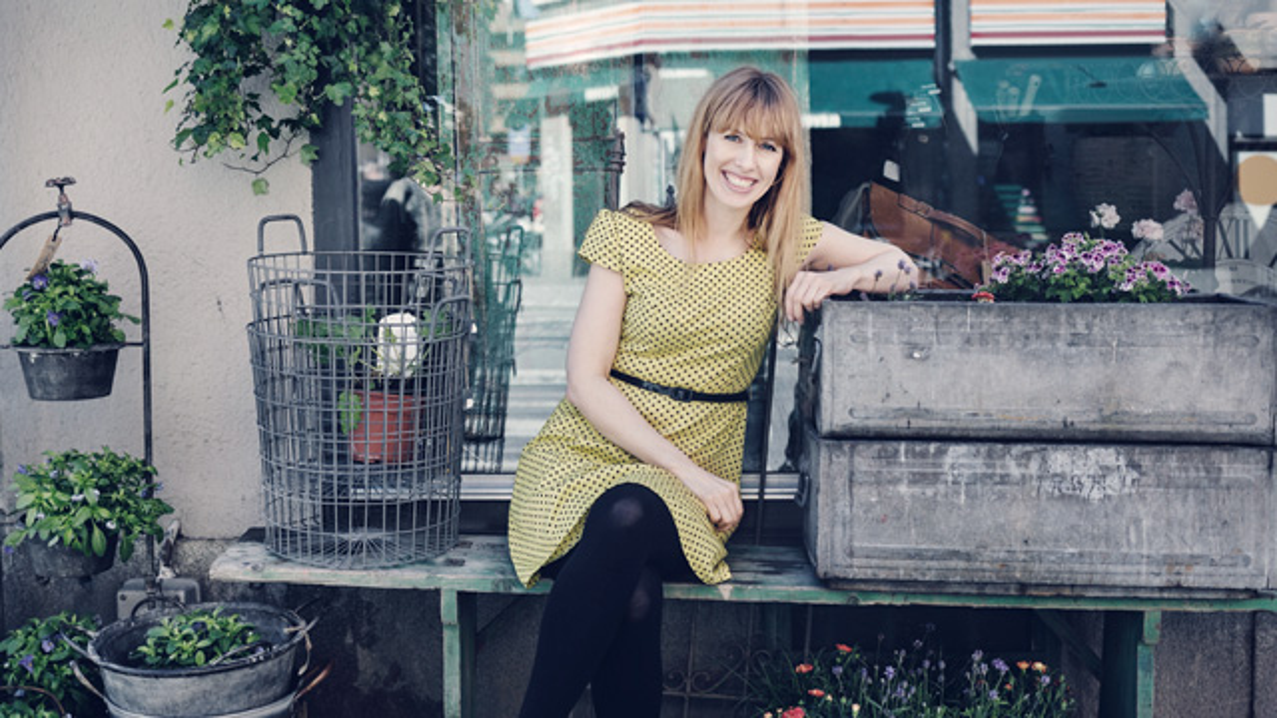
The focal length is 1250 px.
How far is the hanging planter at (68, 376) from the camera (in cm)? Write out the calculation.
Opposite edges: (15, 351), (121, 348)
Actual size ≈ 27.0 cm
Size in the image = sqrt((121 - 15)^2 + (351 - 348)^2) = 106 px
Depth = focal length * actual size / size in the image = 1250 * 27.0 / 106 = 318.4 cm
